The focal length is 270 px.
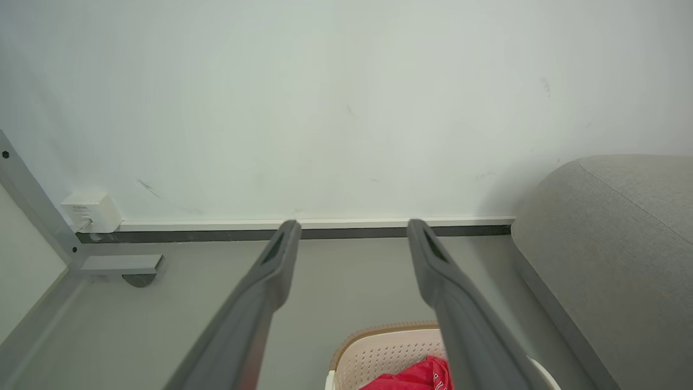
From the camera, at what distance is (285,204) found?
681mm

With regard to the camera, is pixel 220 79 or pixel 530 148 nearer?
pixel 220 79

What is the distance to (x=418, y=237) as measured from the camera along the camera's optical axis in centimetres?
9.4

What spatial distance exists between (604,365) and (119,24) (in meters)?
1.00

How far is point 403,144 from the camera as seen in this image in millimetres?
607

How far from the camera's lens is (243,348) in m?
0.06

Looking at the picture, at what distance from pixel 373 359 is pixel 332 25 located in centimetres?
57.0

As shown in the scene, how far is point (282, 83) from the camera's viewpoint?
509 mm

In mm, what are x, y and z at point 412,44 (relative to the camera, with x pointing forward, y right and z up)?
(486, 122, 301)

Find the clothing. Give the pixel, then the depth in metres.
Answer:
(419, 374), 0.415 metres

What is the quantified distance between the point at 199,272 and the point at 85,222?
28.8cm

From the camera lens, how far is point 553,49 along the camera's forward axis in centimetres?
50.4

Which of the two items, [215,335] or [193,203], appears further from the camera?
[193,203]

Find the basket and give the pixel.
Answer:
(378, 352)

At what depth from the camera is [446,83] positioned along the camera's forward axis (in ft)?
1.75

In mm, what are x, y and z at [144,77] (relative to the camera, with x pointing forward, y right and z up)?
(480, -379, 241)

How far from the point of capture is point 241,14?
0.44 metres

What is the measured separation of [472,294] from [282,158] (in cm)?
57.8

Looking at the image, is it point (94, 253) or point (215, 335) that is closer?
point (215, 335)
